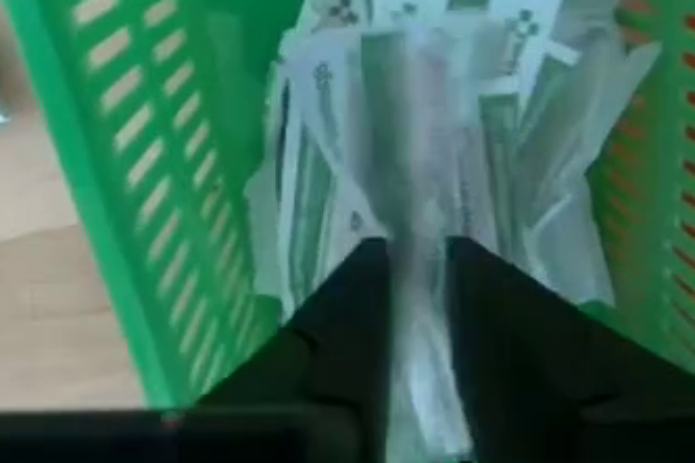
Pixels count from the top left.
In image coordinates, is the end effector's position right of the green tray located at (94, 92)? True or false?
True.
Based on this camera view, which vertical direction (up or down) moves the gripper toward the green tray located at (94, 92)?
Up.
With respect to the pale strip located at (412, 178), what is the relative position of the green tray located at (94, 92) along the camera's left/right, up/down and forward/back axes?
Left: 0.049 meters, up: 0.013 meters, back: 0.008 meters.
